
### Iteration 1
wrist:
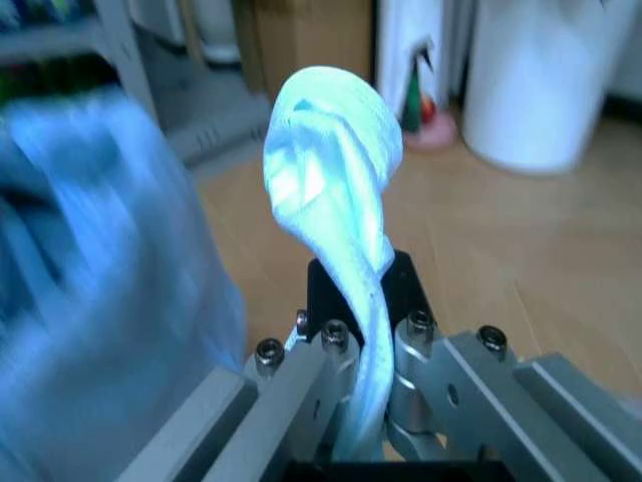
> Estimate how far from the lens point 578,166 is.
933 millimetres
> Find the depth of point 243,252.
802 millimetres
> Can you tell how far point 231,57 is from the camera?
1628 millimetres

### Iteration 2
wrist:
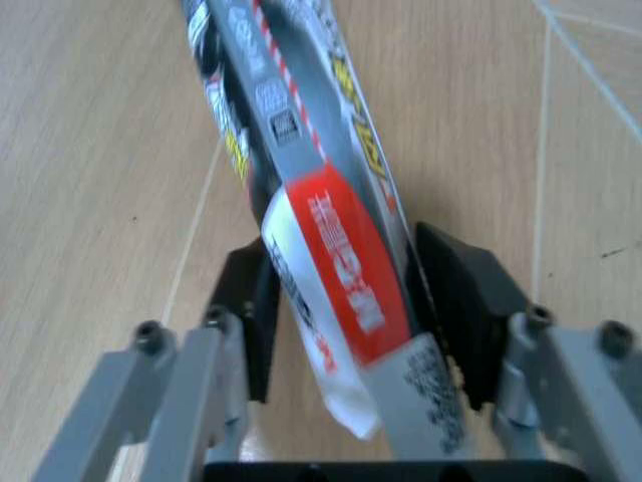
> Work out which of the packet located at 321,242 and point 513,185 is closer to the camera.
the packet located at 321,242
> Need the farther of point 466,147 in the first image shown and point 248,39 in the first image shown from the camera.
point 248,39 in the first image shown
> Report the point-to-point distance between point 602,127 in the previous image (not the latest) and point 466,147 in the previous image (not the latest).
476 millimetres
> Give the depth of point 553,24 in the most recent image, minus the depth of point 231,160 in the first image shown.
-967 millimetres
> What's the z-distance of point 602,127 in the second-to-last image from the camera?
1072 millimetres
